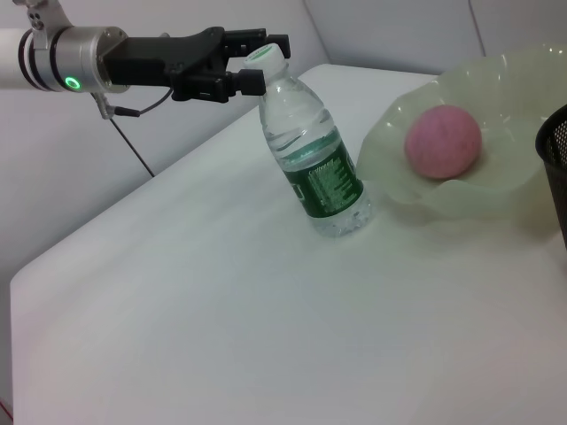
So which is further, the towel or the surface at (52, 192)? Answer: not in view
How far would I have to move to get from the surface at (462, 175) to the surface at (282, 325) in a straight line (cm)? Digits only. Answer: 20.9
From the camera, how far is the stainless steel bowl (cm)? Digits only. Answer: not visible
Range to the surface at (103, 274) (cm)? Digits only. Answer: 66.5
